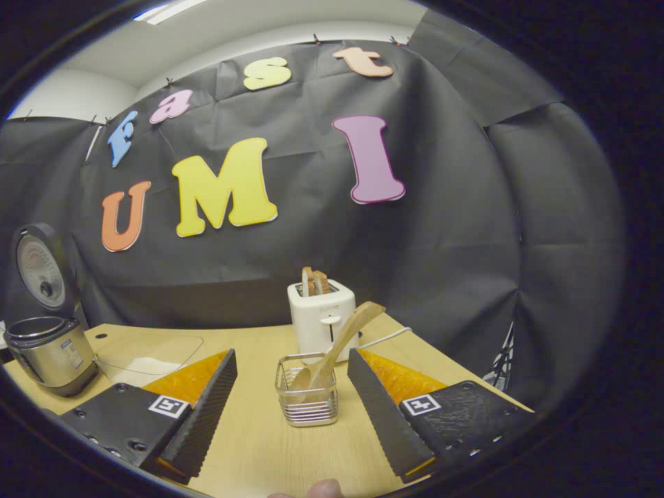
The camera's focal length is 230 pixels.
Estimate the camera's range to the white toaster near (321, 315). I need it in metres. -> 0.413
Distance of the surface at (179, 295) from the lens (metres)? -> 0.641
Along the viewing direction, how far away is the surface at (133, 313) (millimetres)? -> 639
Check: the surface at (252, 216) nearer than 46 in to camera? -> Yes.
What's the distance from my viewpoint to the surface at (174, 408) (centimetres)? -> 5.0
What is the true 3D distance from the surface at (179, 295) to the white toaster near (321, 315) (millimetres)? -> 554
